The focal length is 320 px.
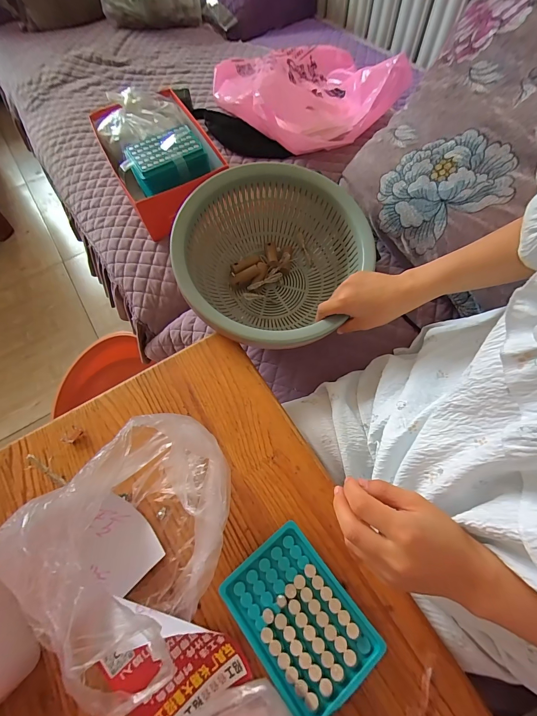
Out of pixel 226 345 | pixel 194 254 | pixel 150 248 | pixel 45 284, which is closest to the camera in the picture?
pixel 226 345

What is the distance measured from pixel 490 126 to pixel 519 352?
0.44m

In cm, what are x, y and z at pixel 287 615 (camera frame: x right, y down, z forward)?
(1.8, 24.0, 29.3)

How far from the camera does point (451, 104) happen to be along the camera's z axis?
1.711 ft

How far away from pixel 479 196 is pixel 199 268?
422mm

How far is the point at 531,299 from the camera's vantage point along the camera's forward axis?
8.53 inches

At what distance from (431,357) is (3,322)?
4.474ft

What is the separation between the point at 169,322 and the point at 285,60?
2.619 ft

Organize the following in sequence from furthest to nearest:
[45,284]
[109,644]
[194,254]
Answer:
[45,284]
[194,254]
[109,644]

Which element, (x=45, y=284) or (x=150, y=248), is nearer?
(x=150, y=248)

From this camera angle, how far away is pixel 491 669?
303 mm

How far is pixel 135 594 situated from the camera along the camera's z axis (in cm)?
31.7

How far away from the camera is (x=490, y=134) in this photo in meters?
0.46

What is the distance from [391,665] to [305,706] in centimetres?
8.5

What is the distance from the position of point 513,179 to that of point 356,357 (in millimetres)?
321

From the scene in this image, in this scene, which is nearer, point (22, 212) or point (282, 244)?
point (282, 244)

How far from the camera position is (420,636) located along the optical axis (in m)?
0.30

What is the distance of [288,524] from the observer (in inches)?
13.00

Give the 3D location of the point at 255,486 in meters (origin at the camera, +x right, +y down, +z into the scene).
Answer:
(-0.015, 0.147, 0.362)

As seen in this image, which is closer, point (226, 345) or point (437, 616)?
point (437, 616)

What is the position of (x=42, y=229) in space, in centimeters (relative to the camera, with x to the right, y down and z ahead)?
(-98.1, -55.7, 137.1)

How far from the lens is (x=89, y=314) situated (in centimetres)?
113.1

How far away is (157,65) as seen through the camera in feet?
3.05
